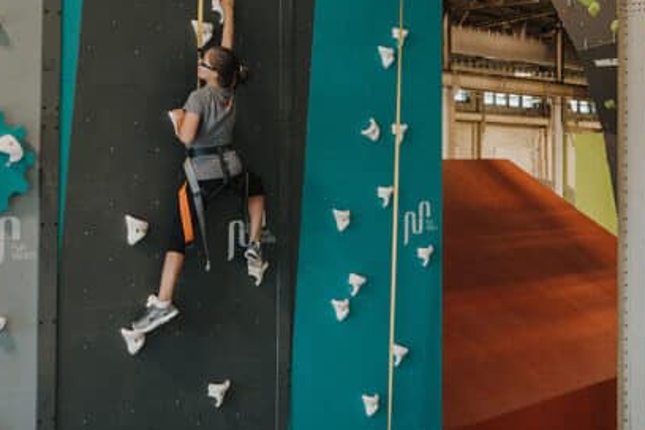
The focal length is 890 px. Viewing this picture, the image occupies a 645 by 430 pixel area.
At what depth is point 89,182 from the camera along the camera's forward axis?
2877 mm

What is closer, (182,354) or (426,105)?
(182,354)

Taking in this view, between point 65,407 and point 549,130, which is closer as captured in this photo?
point 65,407

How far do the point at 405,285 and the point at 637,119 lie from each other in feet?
8.09

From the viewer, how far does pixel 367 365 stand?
3.77 metres

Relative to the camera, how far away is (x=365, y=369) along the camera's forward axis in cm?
376

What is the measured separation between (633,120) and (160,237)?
143 inches

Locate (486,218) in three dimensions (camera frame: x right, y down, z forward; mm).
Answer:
(1265, 29, 6852)

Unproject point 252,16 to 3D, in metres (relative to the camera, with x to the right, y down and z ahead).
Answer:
(-0.26, -0.74, 3.28)

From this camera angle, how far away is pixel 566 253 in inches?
281

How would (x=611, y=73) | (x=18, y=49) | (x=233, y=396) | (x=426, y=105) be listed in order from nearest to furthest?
(x=18, y=49), (x=233, y=396), (x=426, y=105), (x=611, y=73)

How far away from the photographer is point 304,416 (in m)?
3.54

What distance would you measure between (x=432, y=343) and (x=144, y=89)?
1810mm

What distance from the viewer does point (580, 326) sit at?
6384 mm

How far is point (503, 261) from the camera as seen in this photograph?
21.6 feet

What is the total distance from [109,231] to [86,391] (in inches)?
20.0

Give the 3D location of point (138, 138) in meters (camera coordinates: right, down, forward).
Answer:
(-0.61, -0.26, 2.98)

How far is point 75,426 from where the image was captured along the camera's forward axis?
289 centimetres

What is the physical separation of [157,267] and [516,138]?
21284 mm

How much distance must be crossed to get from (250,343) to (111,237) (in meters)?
0.71

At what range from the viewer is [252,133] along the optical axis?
3.31m

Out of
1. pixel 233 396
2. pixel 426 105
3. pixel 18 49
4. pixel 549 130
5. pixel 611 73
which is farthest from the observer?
pixel 549 130
